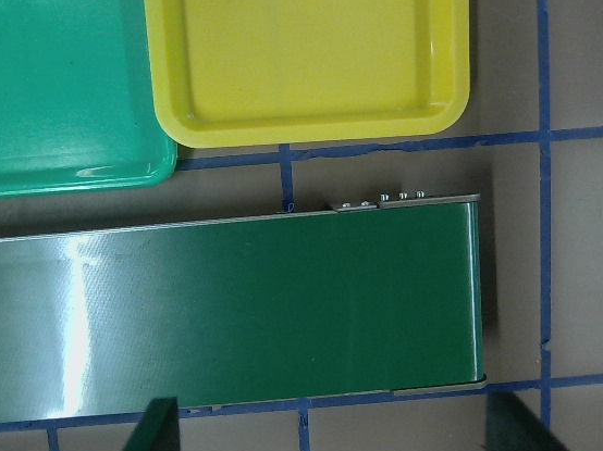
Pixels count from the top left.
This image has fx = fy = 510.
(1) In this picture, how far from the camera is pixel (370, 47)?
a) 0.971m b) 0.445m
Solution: b
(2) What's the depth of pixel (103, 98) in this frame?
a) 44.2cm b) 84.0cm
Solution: a
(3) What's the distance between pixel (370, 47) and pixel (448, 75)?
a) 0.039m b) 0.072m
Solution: b
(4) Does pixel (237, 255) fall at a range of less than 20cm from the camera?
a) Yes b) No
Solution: b
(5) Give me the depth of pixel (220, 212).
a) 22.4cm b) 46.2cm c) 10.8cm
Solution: b
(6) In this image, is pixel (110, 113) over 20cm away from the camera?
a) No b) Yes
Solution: b
